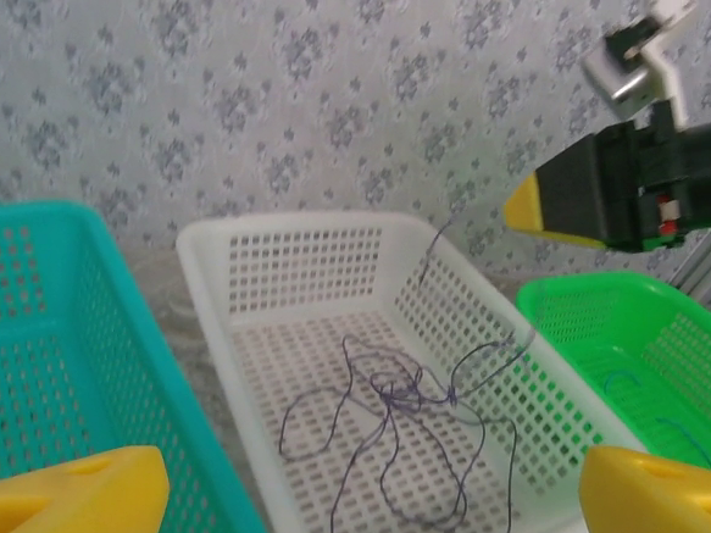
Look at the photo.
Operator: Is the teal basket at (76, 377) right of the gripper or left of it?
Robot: left
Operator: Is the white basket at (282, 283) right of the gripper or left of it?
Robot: left
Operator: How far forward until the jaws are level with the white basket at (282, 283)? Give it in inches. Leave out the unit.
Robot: 14
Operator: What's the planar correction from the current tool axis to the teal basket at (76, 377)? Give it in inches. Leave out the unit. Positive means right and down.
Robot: (-9, 6)
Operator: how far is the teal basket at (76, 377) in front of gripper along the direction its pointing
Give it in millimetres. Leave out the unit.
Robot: 240
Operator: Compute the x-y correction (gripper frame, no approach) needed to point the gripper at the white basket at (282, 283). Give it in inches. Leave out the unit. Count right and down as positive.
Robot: (-3, 5)
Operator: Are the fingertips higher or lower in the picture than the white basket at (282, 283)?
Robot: lower
